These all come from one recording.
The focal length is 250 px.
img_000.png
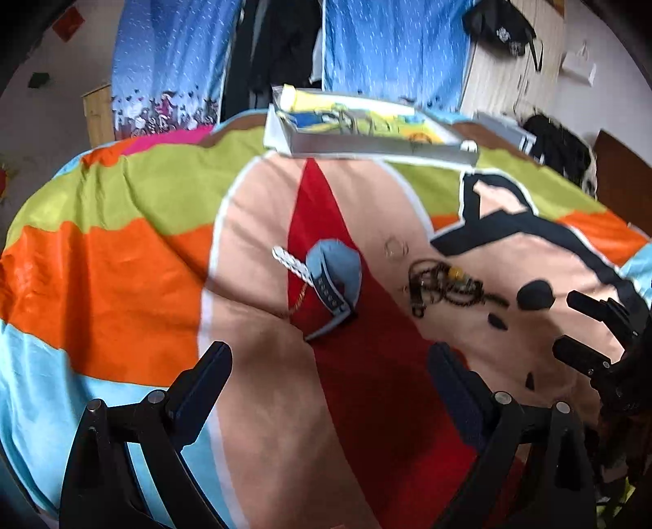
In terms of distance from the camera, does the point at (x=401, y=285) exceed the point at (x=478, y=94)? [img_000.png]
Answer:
Nope
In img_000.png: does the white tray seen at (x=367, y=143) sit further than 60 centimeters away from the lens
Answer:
Nope
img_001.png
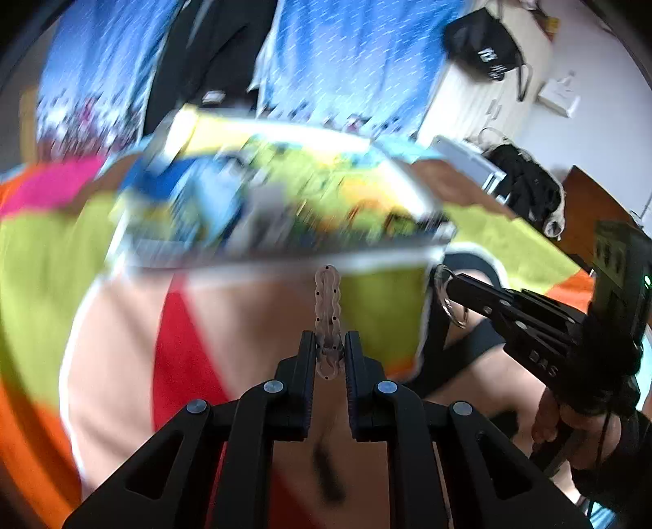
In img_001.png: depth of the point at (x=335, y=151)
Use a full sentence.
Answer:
The point at (x=335, y=151) sits 37.5 centimeters from the camera.
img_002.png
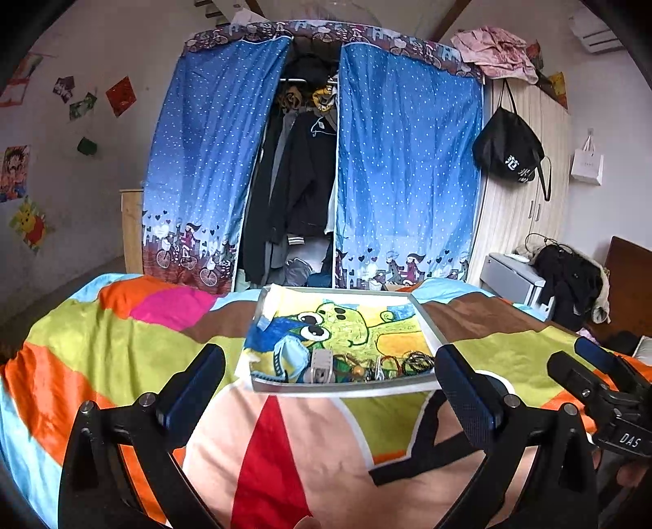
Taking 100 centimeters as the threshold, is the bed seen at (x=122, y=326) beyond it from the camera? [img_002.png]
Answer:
Nope
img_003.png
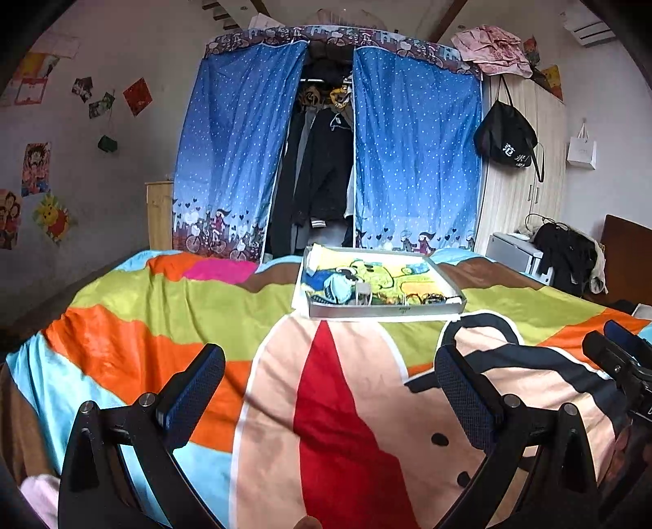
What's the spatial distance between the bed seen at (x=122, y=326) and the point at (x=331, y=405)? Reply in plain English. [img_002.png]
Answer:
Straight-line distance, the bed seen at (x=122, y=326) to the point at (x=331, y=405): 47.6 centimeters.
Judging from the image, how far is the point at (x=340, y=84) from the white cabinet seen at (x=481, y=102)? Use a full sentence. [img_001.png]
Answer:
The distance from the point at (x=340, y=84) to the white cabinet seen at (x=481, y=102) is 73.3 centimeters.
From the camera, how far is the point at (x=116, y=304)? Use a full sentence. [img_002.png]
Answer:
The distance from the camera to the point at (x=116, y=304) is 47.4 centimeters.
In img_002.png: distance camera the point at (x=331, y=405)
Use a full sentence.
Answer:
The camera sees the point at (x=331, y=405) at a depth of 34.2 centimeters.
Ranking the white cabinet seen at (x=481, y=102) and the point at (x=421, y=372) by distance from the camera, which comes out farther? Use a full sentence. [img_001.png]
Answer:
For the white cabinet seen at (x=481, y=102) versus the point at (x=421, y=372), the deeper object is the white cabinet seen at (x=481, y=102).
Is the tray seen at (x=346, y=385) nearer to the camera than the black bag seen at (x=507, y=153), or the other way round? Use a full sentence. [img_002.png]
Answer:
Between the tray seen at (x=346, y=385) and the black bag seen at (x=507, y=153), the nearer to the camera turns out to be the tray.
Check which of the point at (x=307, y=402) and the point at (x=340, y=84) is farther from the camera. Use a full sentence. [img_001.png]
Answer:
Depth comparison of the point at (x=307, y=402) and the point at (x=340, y=84): the farther is the point at (x=340, y=84).
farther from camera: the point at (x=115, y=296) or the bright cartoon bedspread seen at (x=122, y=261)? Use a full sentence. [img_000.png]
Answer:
Of the point at (x=115, y=296) and the bright cartoon bedspread seen at (x=122, y=261), the one farther from the camera is the bright cartoon bedspread seen at (x=122, y=261).
